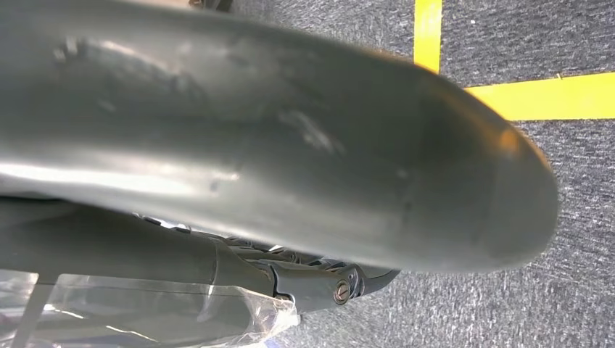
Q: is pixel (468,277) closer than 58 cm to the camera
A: No
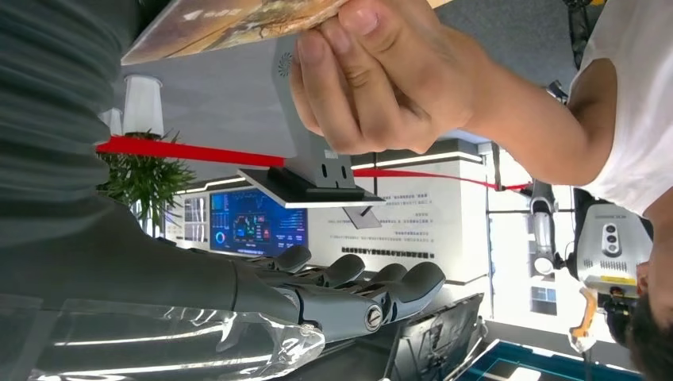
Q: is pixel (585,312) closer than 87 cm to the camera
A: No
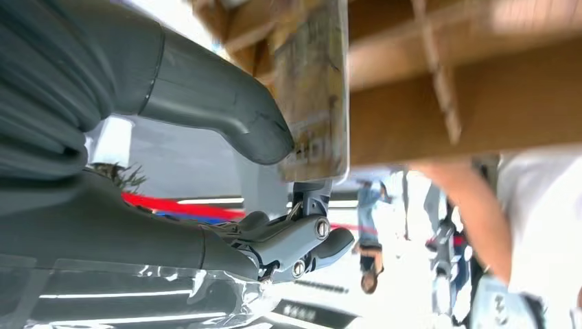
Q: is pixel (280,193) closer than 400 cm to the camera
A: Yes
